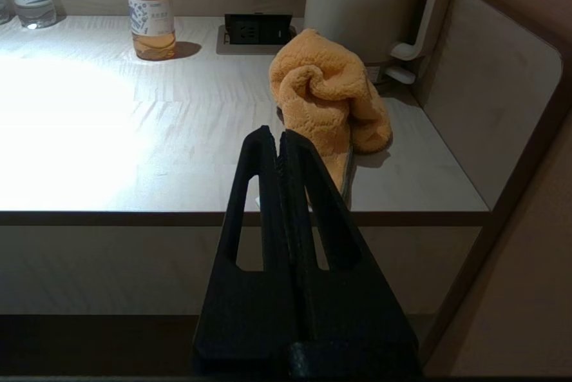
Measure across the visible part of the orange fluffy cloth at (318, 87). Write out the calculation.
Real size ≈ 15.3 cm
Opposite edges: (284, 46), (372, 152)
Apparent size = √((372 - 284)² + (152 - 46)²) = 138 px
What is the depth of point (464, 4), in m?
0.426
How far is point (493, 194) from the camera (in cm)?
39.5
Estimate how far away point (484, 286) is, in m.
0.446
